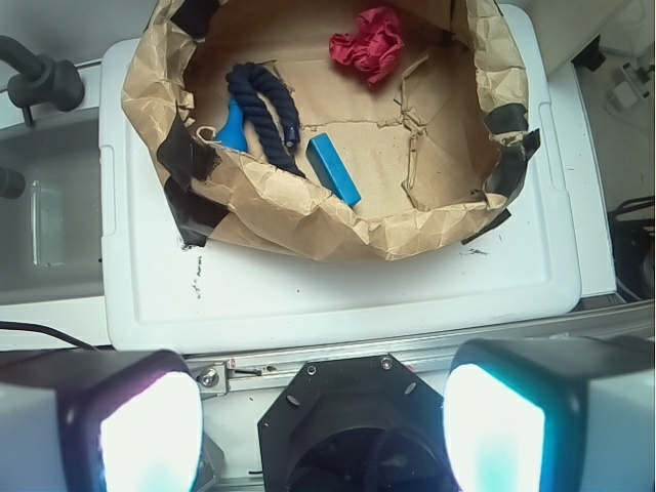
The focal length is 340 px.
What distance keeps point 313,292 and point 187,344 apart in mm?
116

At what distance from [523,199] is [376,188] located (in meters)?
0.132

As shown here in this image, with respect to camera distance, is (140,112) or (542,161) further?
(542,161)

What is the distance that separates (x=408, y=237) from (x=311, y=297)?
12.3cm

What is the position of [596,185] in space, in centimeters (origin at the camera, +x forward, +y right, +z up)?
(29.2, 26.3, 6.1)

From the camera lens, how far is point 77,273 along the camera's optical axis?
294 millimetres

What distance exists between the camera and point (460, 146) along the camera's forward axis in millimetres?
296

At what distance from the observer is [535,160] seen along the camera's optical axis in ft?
0.965

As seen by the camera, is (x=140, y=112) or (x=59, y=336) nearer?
(x=140, y=112)

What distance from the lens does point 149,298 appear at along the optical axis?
0.289 m

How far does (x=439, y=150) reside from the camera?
0.973 feet

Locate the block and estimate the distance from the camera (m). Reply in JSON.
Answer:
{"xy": [334, 168], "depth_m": 0.272}

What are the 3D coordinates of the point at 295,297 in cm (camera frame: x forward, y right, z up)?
(28.8, -1.3, -4.0)

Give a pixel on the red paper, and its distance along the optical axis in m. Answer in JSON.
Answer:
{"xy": [368, 43], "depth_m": 0.273}

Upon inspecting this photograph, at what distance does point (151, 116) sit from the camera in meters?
0.197

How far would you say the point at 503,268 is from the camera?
0.943ft

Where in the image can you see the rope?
(256, 109)

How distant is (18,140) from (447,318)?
0.437 m

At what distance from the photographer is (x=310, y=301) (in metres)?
0.287

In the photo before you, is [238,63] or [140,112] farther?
[238,63]
